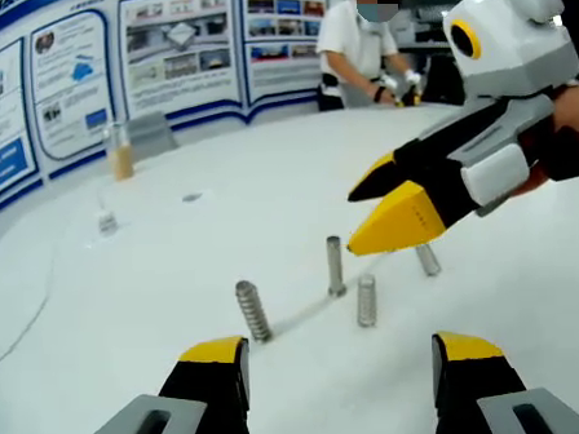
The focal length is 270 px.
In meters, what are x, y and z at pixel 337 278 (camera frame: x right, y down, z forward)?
(0.041, 0.053, 0.229)

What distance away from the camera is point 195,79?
1.894 m

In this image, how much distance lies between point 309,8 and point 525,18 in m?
2.781

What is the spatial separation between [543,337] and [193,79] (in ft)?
7.640

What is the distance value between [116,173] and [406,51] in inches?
105.14

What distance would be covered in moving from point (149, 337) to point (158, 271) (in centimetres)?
10.3

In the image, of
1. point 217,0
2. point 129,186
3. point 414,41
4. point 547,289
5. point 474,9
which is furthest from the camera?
point 414,41

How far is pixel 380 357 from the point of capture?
0.173m

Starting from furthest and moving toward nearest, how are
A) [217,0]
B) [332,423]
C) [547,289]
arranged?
[217,0]
[547,289]
[332,423]

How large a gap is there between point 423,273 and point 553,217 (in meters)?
0.260

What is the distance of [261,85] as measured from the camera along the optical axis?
2.220 meters

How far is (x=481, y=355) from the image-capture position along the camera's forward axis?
7.1 cm

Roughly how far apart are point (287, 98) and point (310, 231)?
2355 millimetres

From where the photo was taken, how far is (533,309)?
0.524ft

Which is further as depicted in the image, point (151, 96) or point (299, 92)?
point (299, 92)

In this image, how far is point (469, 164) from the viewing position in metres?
0.098

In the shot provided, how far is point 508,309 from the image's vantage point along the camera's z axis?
17.2 cm

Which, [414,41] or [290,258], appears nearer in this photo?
[290,258]

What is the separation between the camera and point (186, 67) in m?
1.814

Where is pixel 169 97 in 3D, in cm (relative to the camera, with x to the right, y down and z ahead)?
(-96.1, -90.0, 184.6)

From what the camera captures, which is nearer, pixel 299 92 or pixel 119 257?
pixel 119 257

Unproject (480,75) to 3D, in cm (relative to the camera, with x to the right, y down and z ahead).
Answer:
(11.4, -8.9, 12.2)

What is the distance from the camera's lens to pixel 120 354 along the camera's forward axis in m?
0.197
